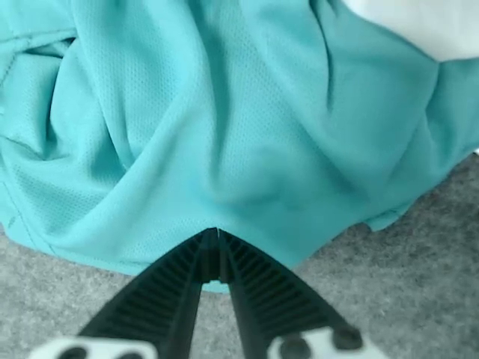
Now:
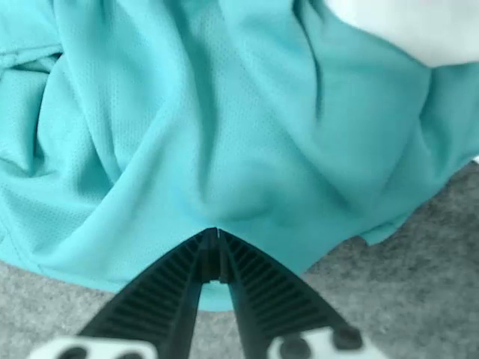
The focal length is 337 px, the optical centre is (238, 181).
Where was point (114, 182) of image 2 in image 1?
[127, 168]
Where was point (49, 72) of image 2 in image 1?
[61, 56]
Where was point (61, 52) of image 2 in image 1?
[74, 37]
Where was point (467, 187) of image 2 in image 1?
[467, 178]
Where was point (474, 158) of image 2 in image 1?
[475, 150]
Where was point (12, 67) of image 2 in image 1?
[25, 51]
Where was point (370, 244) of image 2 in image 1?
[373, 230]
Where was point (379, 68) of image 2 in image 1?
[389, 60]
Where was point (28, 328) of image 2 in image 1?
[38, 307]
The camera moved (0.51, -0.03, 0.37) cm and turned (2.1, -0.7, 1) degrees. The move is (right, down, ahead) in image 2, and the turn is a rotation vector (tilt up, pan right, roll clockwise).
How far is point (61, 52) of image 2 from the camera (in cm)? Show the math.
In image 1: (74, 37)
Lens distortion: small
Without the rotation = (74, 37) rotated by (-2.1, 0.7, -1) degrees = (79, 55)
Parallax in x = 79 - 61 = 18 px
Pixels from centre = 79 - 238 = -159 px
Depth = (focal length * move right - pixels from centre * move ahead) / parallax = (337 * 0.51 - (-159) * 0.37) / 18 = (171.87 - (-58.83)) / 18 = 230.7 / 18 = 12.8 cm
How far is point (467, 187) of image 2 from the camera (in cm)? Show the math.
In image 1: (467, 178)
Lens distortion: small
Without the rotation = (467, 178) rotated by (-2.1, 0.7, -1) degrees = (473, 186)
Parallax in x = 473 - 467 = 6 px, too small to triangulate
Depth ≈ 12.7 cm
